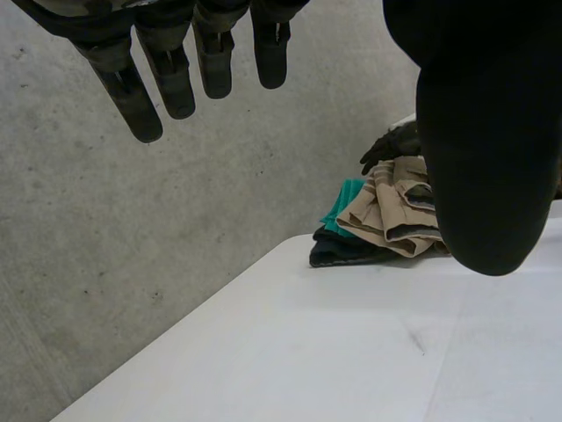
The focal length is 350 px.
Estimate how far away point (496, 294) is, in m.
0.434
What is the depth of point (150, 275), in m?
0.705
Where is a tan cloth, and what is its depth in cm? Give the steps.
Position in the image: (391, 214)
Edges: (374, 168), (395, 250)
Apparent size = sqrt((395 - 374)**2 + (250 - 168)**2) = 85 px
True size ~ 15.3 cm
Distance from the camera = focal length * true size / apparent size = 350 * 15.3 / 85 = 63.0 cm
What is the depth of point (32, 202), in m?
0.569
